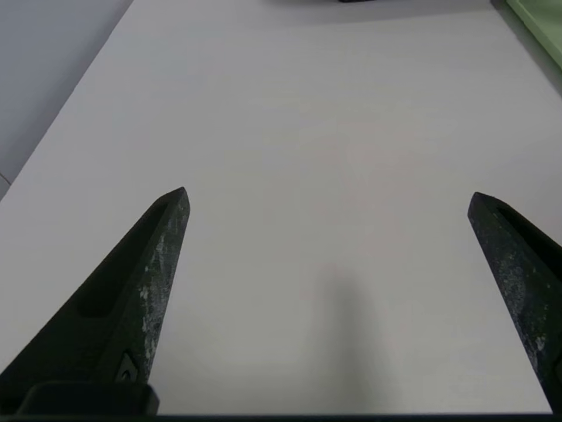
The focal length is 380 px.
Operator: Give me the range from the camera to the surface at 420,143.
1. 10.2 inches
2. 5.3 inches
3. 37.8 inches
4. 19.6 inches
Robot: 1
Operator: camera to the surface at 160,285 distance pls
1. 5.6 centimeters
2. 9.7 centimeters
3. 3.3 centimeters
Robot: 2
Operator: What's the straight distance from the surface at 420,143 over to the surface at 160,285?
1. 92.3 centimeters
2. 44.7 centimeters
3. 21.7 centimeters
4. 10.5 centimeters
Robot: 3
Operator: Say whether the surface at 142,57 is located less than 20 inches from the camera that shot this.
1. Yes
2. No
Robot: 1
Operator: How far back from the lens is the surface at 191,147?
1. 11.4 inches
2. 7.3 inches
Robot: 1
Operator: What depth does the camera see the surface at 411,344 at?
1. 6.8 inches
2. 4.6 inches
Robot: 1
